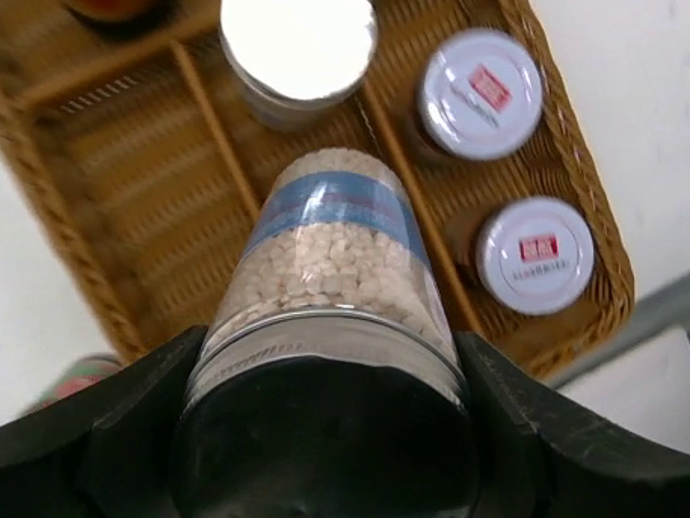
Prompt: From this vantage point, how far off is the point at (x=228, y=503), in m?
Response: Around 0.102 metres.

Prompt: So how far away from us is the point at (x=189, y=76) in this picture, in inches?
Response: 12.5 inches.

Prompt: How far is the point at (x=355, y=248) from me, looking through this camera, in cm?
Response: The point at (x=355, y=248) sits about 13.6 centimetres away.

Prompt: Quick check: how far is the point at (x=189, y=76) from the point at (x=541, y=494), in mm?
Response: Roughly 294 millimetres in a straight line.

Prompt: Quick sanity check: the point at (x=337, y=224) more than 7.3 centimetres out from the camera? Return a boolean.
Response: true

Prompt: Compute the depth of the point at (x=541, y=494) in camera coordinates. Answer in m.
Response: 0.075 metres from the camera.

